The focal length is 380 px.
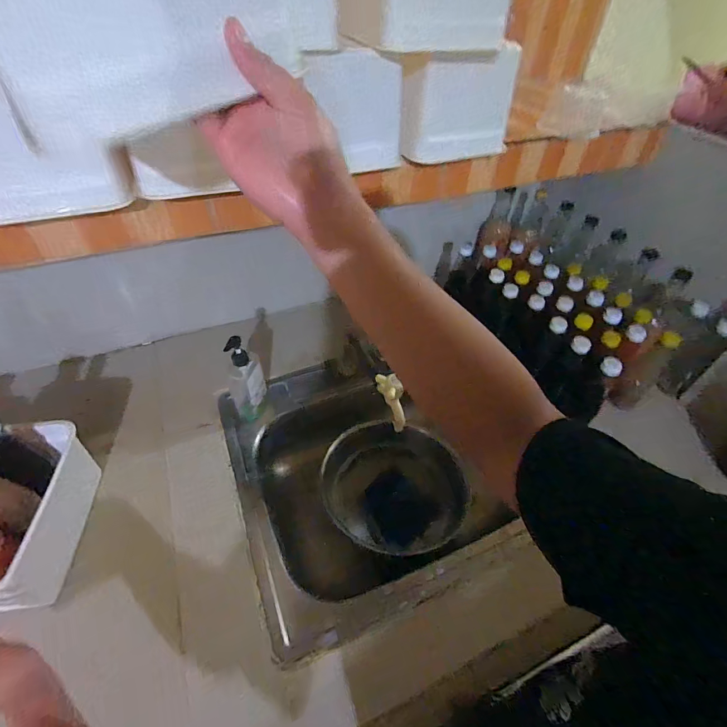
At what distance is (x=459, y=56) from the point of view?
0.52 meters

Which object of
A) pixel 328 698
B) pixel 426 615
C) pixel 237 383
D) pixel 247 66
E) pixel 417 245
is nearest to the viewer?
pixel 247 66

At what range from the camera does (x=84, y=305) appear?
901mm

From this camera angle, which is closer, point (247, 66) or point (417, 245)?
point (247, 66)

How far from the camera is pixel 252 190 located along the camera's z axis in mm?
265

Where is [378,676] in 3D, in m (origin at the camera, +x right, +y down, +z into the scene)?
(0.021, 0.437, 0.536)

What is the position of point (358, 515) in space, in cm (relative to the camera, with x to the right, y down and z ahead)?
(-1.0, 32.1, 80.8)

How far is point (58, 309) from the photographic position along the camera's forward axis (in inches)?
34.48

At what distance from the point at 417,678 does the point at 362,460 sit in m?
0.40

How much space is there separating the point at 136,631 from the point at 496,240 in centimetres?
115.2

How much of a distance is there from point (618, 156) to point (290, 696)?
116.4 centimetres

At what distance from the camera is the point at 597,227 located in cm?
90.8

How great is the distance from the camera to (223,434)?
795mm

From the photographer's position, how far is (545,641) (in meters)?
0.50

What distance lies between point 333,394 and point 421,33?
2.137 ft

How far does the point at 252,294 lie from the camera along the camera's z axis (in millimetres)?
1029

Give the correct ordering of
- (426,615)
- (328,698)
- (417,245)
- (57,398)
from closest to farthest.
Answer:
(328,698) < (426,615) < (57,398) < (417,245)

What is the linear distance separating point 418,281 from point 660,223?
963 millimetres

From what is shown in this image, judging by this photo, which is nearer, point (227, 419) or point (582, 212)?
point (227, 419)

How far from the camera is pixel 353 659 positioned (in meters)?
0.55

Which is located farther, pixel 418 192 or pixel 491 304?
pixel 491 304

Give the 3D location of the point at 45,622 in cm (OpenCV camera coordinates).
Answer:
(-44.3, 36.1, 53.6)

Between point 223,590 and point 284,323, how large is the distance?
2.057ft
